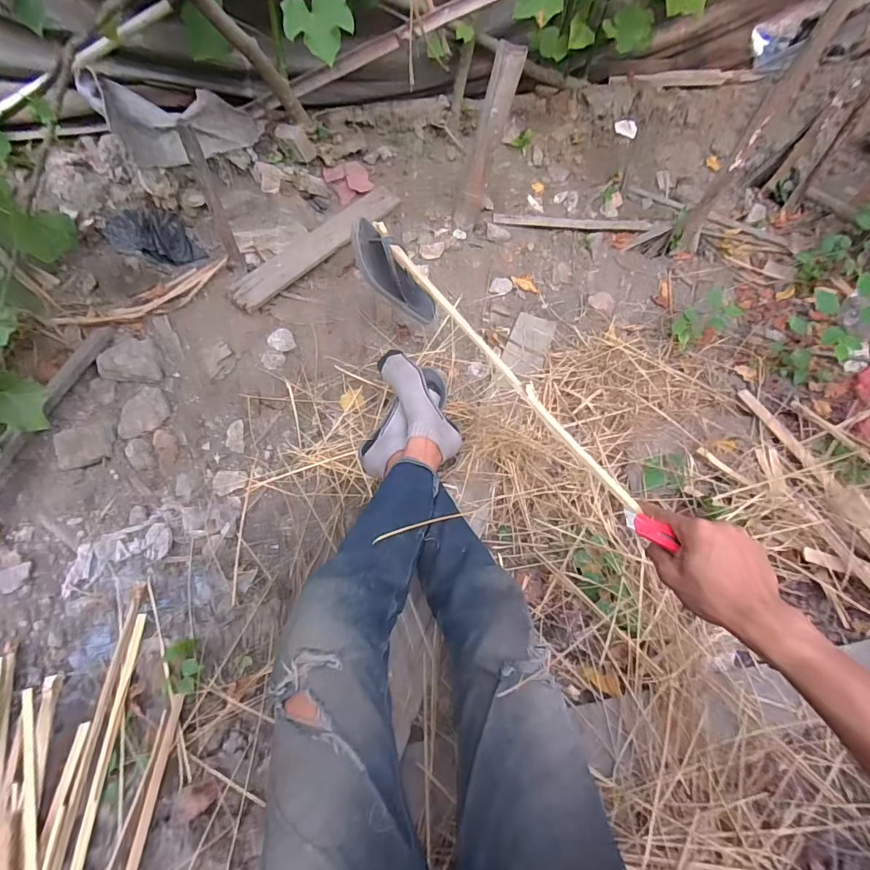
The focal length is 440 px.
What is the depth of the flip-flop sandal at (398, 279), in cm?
90.0
